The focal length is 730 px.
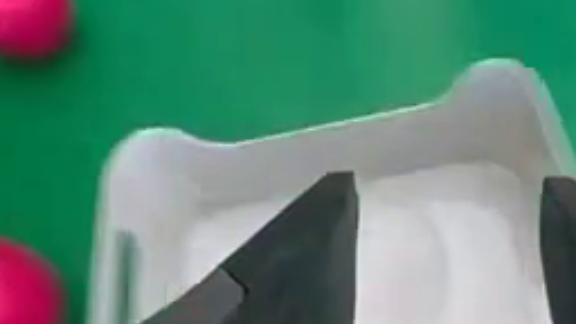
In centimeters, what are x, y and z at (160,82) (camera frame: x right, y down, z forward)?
(-7.8, -5.1, 46.7)

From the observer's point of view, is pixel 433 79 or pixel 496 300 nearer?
pixel 496 300

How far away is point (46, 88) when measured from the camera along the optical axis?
1.593 feet

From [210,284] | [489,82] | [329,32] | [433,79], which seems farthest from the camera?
[329,32]

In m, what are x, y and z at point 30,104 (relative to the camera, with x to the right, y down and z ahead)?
(-0.160, -0.037, 0.482)

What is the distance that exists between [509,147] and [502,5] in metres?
0.123

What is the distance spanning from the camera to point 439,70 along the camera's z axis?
1.385 ft

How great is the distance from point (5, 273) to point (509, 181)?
245mm

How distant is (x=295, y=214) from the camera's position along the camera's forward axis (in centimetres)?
9.3

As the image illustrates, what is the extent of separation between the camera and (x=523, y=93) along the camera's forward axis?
0.316m

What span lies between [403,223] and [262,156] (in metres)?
0.081

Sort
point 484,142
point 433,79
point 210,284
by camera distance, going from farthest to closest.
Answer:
point 433,79 > point 484,142 > point 210,284

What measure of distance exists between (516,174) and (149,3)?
0.911 ft

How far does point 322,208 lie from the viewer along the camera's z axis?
0.094m

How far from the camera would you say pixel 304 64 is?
17.61 inches

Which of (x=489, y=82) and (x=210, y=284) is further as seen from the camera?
(x=489, y=82)

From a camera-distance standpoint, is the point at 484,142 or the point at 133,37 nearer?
the point at 484,142

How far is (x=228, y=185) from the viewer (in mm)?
383

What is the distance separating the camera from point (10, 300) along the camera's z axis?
35.5cm

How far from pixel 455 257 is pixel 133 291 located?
0.152 meters

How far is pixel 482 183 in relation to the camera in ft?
1.233

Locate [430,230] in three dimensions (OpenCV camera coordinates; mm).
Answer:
(73, 35, 372)

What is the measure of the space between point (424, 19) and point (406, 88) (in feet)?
0.179
